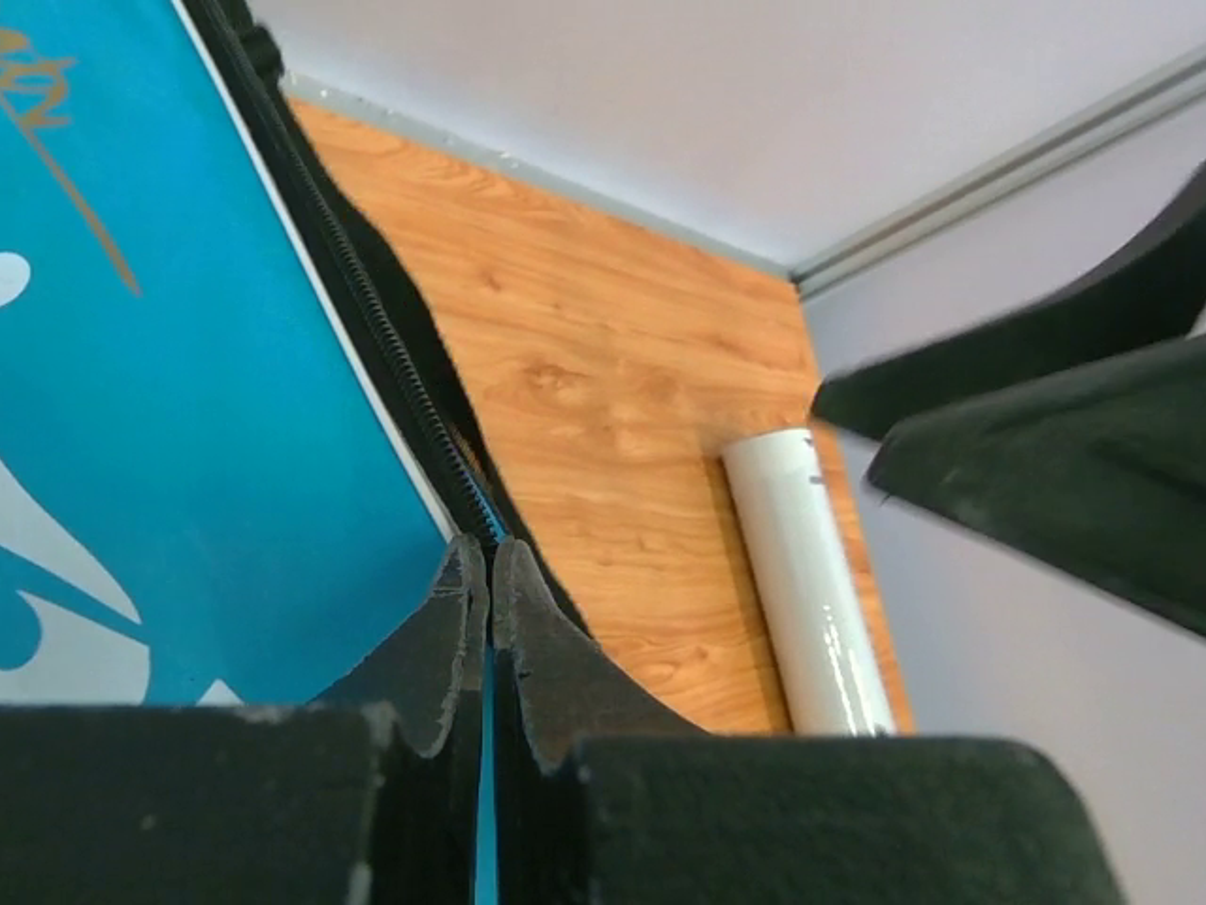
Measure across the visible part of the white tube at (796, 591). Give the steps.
True size ≈ 6.2 cm
Edge pixels: (762, 601), (851, 576)
Apparent size = √((851 − 762)² + (601 − 576)²) = 92 px
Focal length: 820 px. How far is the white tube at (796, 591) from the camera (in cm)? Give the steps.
Depth = focal length × true size ÷ apparent size = 820 × 6.2 ÷ 92 = 55.3 cm
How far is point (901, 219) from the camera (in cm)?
76.0
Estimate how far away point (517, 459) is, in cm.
48.7
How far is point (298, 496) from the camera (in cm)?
17.0
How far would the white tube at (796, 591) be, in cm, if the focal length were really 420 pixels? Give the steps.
Depth = focal length × true size ÷ apparent size = 420 × 6.2 ÷ 92 = 28.3 cm
